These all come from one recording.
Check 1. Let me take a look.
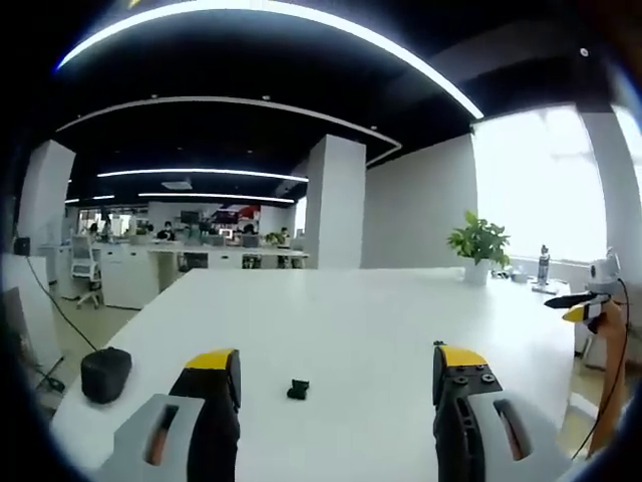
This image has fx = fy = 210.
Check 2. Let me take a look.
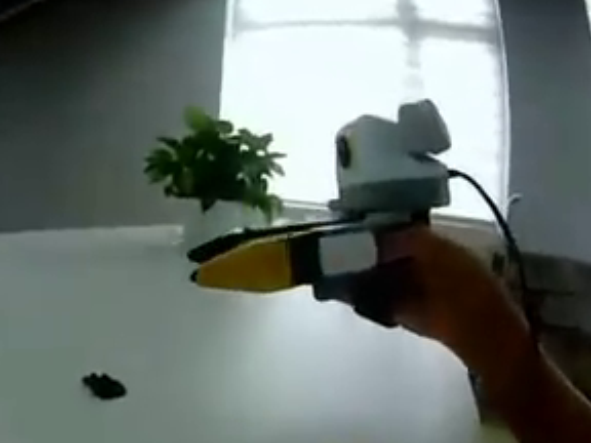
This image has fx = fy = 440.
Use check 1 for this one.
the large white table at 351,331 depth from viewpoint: 0.36 m
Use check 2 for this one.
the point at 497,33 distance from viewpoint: 2.12 m
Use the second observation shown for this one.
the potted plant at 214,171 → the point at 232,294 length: 0.54 m
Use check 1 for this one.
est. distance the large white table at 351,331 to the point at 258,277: 0.56 m
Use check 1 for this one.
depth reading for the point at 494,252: 0.83 m
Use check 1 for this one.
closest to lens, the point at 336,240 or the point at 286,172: the point at 336,240
